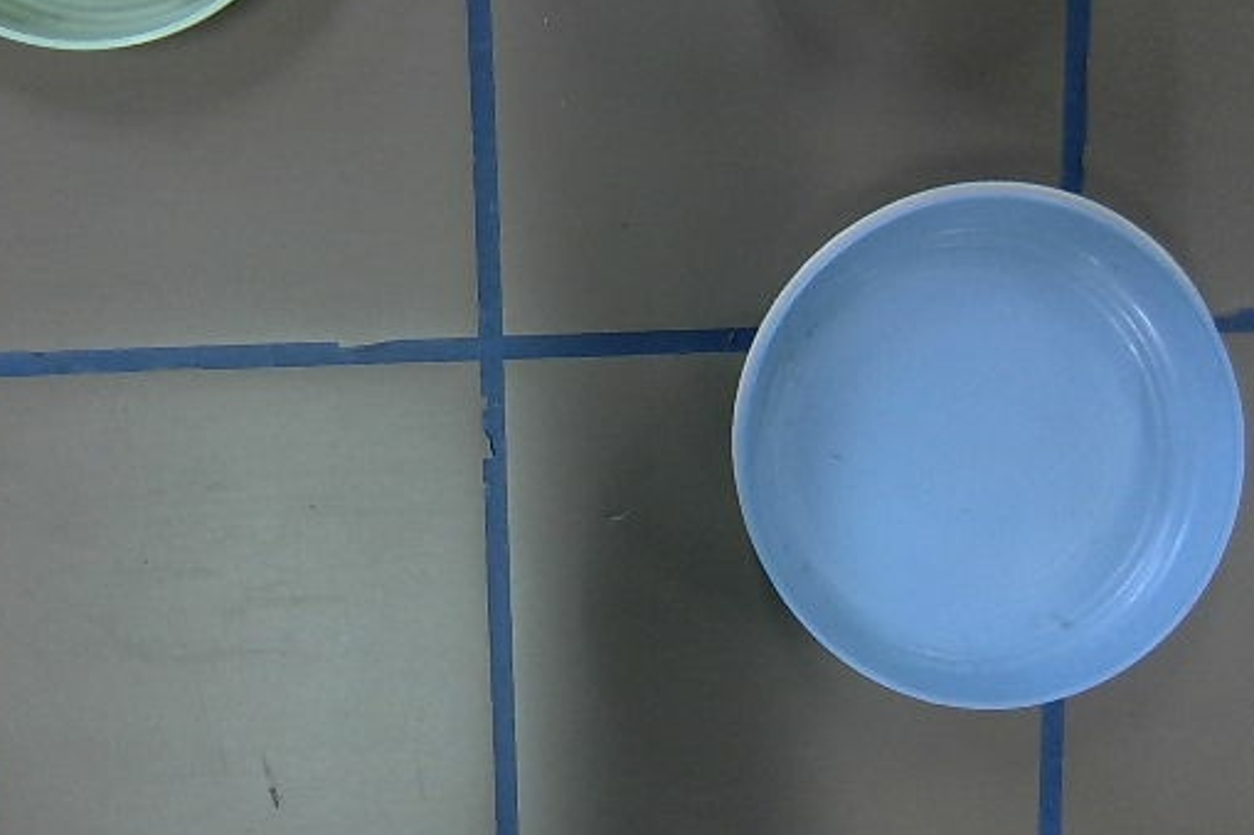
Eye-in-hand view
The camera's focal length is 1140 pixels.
Operator: The light blue plate at (991, 434): how wide? I need it in inches. Digits only.
Robot: 7.7
Operator: Give the depth of the light blue plate at (991, 434) relative to the camera. I need it in inches. Digits only.
Robot: 18.5
